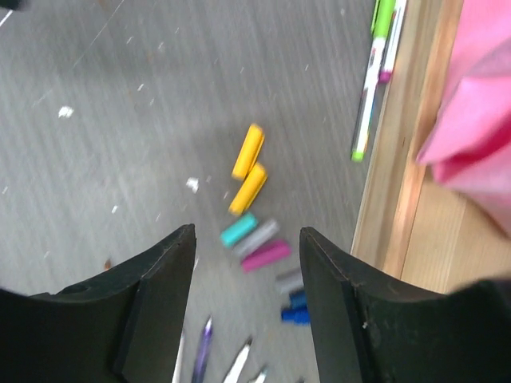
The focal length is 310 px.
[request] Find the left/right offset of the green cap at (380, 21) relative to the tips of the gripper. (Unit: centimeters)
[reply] 10.6cm right, approximately.
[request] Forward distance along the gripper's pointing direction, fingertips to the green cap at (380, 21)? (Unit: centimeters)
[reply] The green cap at (380, 21): 18.6cm.
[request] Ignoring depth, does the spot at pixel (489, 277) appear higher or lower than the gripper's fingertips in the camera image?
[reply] In the camera image, the spot at pixel (489, 277) appears lower than the gripper's fingertips.
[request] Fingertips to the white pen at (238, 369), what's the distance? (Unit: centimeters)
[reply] Looks like 17.4cm.
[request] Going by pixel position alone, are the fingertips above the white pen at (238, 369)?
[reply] Yes.
